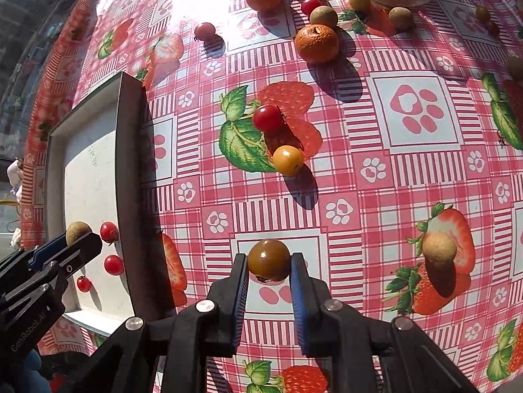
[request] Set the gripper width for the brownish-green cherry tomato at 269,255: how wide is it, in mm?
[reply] 21 mm
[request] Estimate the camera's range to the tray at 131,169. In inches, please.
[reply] 8.2 in
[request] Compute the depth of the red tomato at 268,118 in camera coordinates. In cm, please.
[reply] 16.7 cm
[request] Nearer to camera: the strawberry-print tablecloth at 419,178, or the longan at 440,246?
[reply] The longan
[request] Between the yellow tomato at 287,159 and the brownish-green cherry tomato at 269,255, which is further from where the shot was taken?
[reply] The yellow tomato
